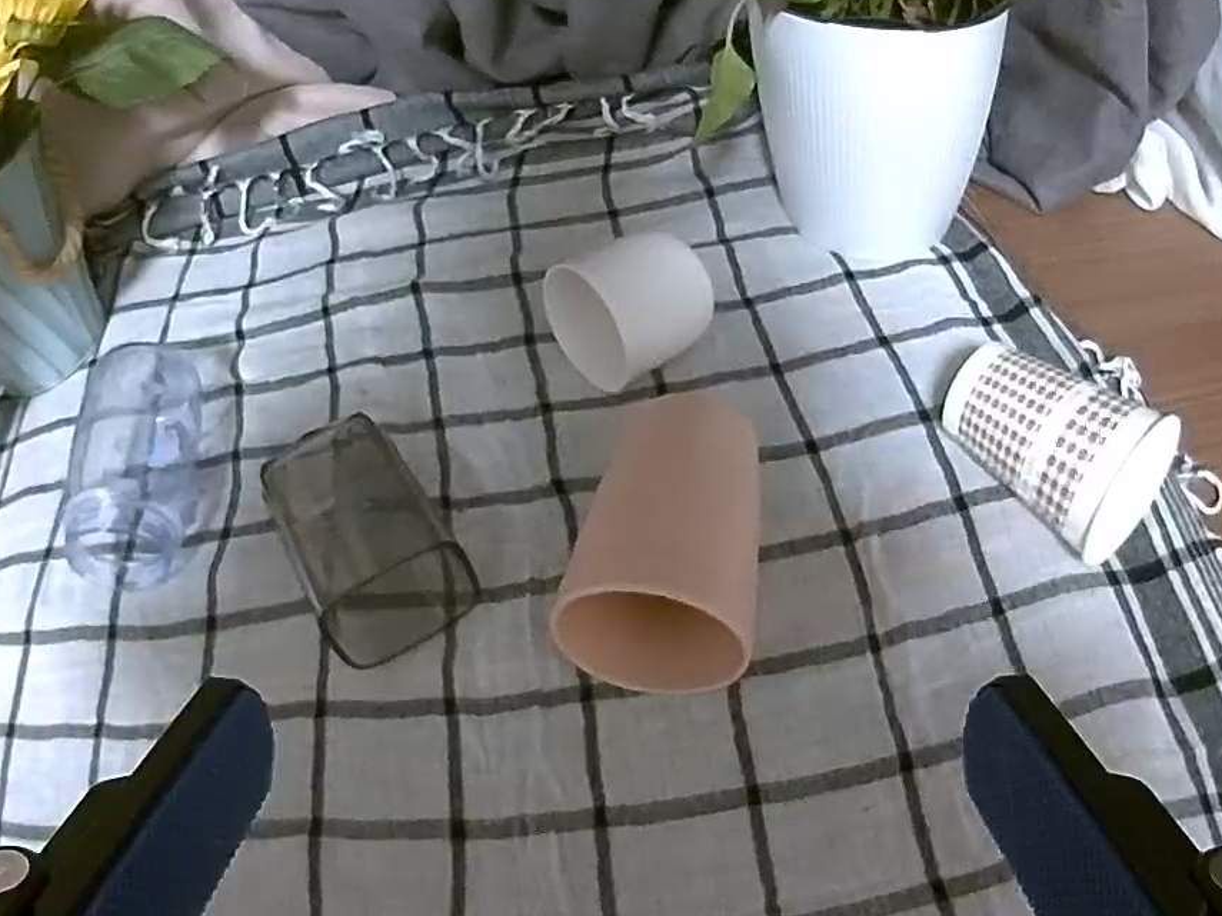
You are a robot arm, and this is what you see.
(1) Which of the tan cup located at <615, 630> or the patterned paper cup located at <1068, 443> survives longer if the picture is cropped downward from its top?
Solution: The tan cup
(2) From the viewpoint of someone standing in front of the camera but facing away from the lens, on which side, right or left, does the white cup located at <631, 302> sit relative to the patterned paper cup located at <1068, 443>?
Solution: Left
(3) Would shoving the patterned paper cup located at <1068, 443> leftward bring it closer to the middle of the picture?
Solution: Yes
